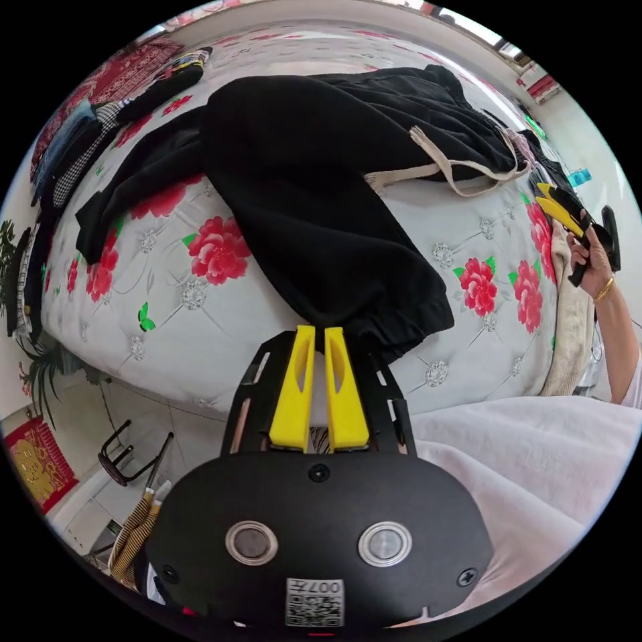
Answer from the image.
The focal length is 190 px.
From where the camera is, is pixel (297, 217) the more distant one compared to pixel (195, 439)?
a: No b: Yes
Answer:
a
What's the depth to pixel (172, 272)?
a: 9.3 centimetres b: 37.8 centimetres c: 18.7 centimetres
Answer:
c
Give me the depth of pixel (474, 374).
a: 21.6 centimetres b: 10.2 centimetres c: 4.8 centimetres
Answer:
a
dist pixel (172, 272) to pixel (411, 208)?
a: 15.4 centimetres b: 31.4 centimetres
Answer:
b
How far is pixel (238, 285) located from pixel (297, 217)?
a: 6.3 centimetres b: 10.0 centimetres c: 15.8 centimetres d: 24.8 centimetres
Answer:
b
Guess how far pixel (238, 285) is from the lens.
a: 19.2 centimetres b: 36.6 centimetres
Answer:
a
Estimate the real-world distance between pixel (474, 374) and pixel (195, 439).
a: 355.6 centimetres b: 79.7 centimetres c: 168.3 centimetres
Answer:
c
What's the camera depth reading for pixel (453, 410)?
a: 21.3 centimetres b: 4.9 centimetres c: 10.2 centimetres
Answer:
a
